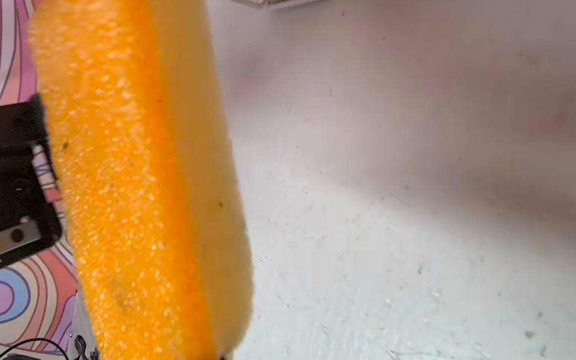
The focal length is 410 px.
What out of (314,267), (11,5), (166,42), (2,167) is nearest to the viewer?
(166,42)

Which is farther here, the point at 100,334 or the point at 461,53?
the point at 461,53

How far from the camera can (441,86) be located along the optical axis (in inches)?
6.89

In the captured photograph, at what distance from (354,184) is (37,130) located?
0.155 metres

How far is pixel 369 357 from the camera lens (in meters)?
0.193

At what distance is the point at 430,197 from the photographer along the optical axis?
176 mm

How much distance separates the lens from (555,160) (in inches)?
5.75

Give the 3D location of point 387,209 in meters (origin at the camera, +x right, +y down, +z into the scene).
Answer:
(0.040, 0.011, 0.191)

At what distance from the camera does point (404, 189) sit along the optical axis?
0.608ft

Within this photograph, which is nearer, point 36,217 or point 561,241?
point 561,241

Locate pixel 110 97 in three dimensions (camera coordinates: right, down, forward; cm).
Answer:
(-3.9, -1.7, 8.2)

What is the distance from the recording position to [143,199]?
8.1 centimetres

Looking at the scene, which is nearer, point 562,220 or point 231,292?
point 231,292

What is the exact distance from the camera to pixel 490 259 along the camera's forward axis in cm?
15.9

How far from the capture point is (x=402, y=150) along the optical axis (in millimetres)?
187

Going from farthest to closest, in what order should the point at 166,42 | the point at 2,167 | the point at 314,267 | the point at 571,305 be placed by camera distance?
the point at 314,267
the point at 2,167
the point at 571,305
the point at 166,42

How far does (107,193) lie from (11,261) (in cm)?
11.6

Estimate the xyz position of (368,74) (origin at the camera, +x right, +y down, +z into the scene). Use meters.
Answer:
(0.035, -0.047, 0.203)

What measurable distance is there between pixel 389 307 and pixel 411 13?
0.117 meters

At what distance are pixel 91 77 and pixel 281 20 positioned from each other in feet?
0.626

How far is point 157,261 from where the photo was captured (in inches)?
3.20

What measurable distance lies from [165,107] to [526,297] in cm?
13.0

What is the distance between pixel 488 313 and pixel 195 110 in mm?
126
